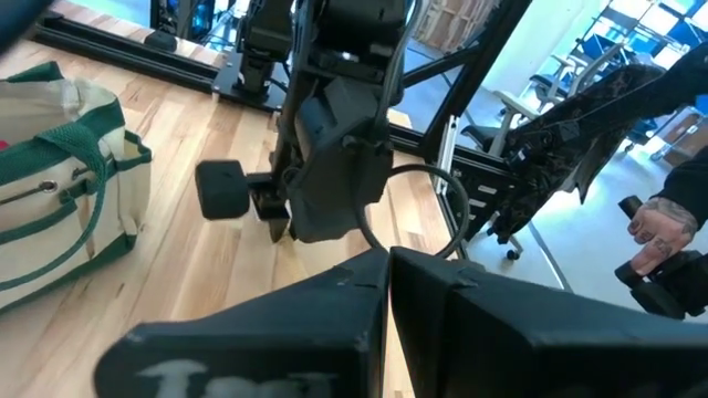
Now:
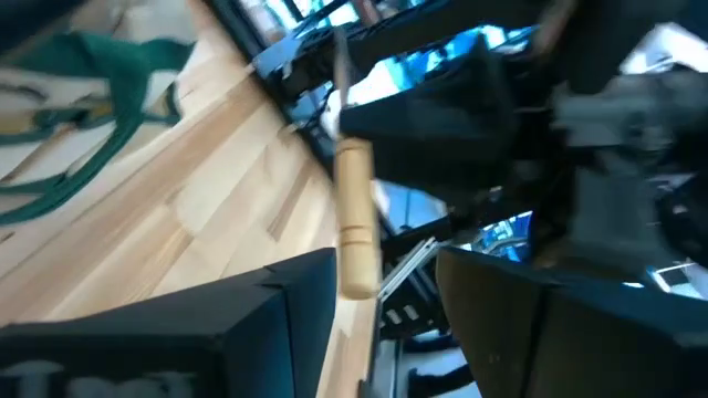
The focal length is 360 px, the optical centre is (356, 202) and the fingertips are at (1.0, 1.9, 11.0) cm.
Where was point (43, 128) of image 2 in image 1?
[65, 204]
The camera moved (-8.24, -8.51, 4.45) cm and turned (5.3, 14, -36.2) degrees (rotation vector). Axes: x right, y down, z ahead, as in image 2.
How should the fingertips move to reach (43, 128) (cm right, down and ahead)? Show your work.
Match in image 1: (65, 204)
Lens distortion: small
With the camera's turn undone = (65, 204) rotated by (-5.3, -14, 36.2) degrees = (-40, -6)
Disparity in y = -6 − 128 = -134 px
Pixels from centre = -6 − 202 = -208 px
Depth = (focal length × move down − pixels from centre × move ahead) / disparity = (360 × (-8.51) − (-208) × 4.45) / (-134) = (-3063.6 − (-925.6)) / (-134) = -2138 / (-134) = 16.0 cm
Right of the camera ≈ -14.1 cm
Down from the camera ≈ -3.3 cm
From the fingertips = (right, down, depth) − fingertips = (-14.1, -3.3, 16.0) − (1.0, 1.9, 11.0) = (-15.1, -5.2, 5.0) cm
Would closing now pinch that exact spot? no
